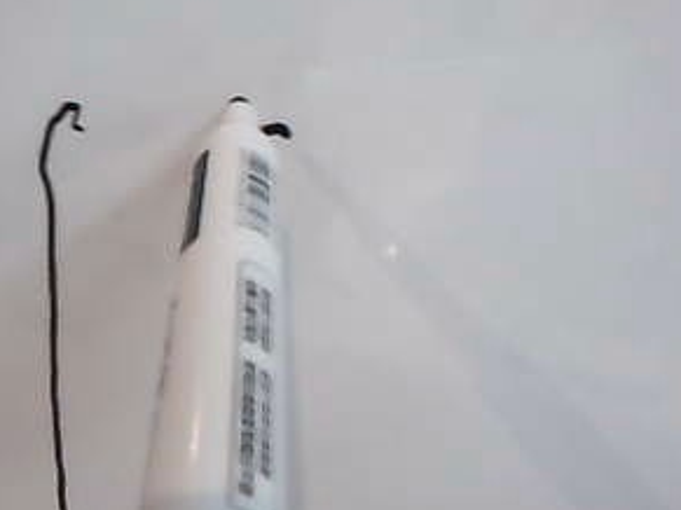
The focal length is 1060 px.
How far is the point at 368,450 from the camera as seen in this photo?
0.765ft

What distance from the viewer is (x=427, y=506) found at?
0.770 ft

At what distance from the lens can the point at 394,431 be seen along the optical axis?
230mm

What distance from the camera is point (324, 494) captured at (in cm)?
24.1

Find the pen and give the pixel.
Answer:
[218,398]
